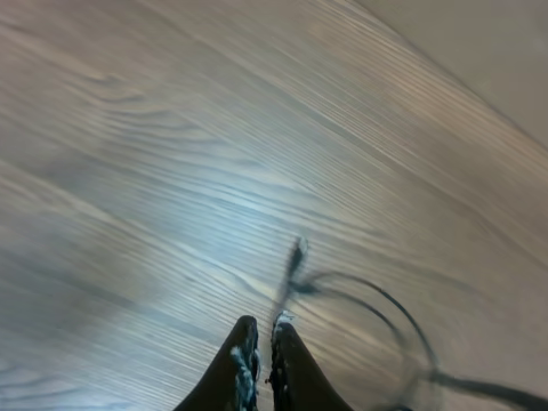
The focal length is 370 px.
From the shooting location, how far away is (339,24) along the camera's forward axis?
0.47 meters

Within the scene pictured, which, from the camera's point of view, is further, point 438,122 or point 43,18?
point 438,122

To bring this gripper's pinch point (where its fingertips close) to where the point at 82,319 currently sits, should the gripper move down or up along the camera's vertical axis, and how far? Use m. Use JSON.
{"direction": "down", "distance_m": 0.076}

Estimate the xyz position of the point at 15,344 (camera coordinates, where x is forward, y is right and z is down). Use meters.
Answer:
(0.337, -0.238, 0.128)

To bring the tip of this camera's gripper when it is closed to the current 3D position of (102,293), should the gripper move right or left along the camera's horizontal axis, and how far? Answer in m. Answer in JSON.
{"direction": "left", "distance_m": 0.168}

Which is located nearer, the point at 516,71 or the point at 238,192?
the point at 238,192

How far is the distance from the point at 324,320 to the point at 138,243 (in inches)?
9.10

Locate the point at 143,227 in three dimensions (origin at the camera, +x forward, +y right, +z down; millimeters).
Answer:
(380, -134, 23)

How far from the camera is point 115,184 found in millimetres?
373

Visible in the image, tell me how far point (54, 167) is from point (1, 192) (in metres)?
0.05

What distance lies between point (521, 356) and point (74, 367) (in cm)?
59.6

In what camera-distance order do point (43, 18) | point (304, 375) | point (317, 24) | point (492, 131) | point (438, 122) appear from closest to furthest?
point (304, 375) → point (43, 18) → point (317, 24) → point (438, 122) → point (492, 131)

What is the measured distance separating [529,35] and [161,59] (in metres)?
0.42

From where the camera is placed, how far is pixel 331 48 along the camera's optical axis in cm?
46.5

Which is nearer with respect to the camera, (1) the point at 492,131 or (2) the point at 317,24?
(2) the point at 317,24

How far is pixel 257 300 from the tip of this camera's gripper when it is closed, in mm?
330

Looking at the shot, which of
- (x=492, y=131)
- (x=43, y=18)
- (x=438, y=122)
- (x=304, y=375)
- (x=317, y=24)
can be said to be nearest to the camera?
(x=304, y=375)

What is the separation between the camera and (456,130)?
52.7 cm

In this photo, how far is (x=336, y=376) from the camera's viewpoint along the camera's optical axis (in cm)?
44.4

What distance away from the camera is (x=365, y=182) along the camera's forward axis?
1.549 ft

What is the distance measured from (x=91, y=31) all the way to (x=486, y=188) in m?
0.55

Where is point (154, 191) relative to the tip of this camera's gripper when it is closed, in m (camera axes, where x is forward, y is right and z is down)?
(0.290, -0.123, -0.049)

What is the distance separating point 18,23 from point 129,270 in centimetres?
26.0

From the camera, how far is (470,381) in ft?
1.68

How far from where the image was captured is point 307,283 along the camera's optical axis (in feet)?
1.44

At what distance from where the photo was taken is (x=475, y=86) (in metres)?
0.53

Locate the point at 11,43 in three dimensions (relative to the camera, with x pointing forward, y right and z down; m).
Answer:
(0.348, -0.249, -0.154)
